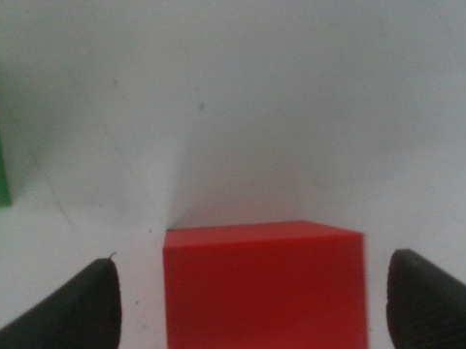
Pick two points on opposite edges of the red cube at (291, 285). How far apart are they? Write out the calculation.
Real size ~ 5.3 cm
Opposite edges: (165, 285), (365, 285)
Size in pixels = 365 - 165 = 200 px
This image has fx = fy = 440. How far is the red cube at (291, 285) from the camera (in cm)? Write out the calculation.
Distance from the camera = focal length * real size / size in pixels = 440 * 5.3 / 200 = 11.7 cm
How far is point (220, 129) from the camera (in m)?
0.16
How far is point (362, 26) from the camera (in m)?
0.17
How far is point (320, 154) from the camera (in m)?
0.17
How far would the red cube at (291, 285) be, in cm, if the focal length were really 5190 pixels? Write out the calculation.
Distance from the camera = focal length * real size / size in pixels = 5190 * 5.3 / 200 = 137.5 cm
